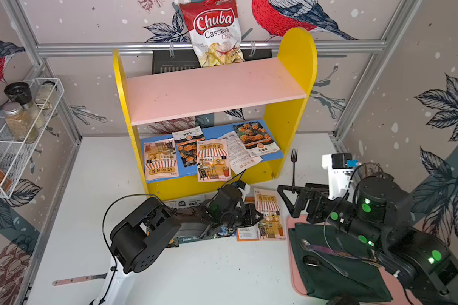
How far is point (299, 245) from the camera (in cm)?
89.3
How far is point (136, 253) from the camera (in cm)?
52.2
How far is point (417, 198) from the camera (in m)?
0.851
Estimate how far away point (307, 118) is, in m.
1.241
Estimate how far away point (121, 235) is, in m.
0.548
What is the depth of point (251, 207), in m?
0.832
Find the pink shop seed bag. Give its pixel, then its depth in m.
(213, 165), 0.941 m
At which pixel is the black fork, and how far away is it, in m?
(294, 152), 1.157 m
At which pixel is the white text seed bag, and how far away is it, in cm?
(240, 160), 94.7 cm
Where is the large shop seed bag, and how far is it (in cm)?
(161, 156), 96.3 cm
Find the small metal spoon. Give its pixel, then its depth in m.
(309, 248), 0.883 m
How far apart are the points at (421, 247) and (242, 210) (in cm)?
40.3
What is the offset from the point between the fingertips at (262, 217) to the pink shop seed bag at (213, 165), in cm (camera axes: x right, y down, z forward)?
-16.1, -17.3, 3.1
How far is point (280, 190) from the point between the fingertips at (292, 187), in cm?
5.2
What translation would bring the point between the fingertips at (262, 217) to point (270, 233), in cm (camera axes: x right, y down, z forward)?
2.4, 5.0, -0.5
